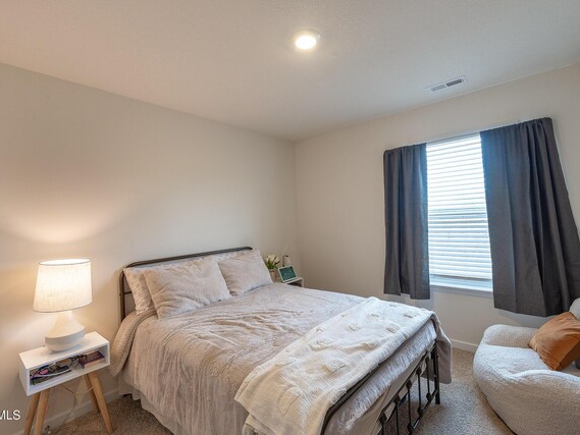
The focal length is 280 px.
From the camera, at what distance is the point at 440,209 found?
2.92m

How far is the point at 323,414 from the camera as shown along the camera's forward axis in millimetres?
1065

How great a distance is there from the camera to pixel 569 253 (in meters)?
2.22

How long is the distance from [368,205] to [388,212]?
33 cm

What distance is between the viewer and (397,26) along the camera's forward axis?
1.67m

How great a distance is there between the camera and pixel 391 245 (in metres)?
3.12

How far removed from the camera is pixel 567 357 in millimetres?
1734

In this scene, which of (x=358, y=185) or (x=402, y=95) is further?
(x=358, y=185)

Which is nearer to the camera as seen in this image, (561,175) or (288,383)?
(288,383)

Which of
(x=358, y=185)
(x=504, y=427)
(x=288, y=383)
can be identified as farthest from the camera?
(x=358, y=185)

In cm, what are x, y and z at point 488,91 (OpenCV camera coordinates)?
(188, -119, 257)

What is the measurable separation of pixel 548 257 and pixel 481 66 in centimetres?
168

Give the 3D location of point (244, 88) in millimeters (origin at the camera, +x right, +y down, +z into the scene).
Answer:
(-396, -1126, 2397)

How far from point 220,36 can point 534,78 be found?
8.63 ft

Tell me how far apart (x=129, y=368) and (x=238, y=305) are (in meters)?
0.88

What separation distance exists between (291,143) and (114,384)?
11.3 feet

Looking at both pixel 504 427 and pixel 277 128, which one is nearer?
pixel 504 427

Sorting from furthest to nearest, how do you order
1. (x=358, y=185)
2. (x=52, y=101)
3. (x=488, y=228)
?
(x=358, y=185), (x=488, y=228), (x=52, y=101)

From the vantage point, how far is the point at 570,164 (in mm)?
2236

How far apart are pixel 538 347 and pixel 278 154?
331cm

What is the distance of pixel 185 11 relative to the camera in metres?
1.51

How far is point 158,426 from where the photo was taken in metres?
1.92

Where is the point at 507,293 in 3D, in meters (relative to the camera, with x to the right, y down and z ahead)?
(1.94, 0.68, 2.44)
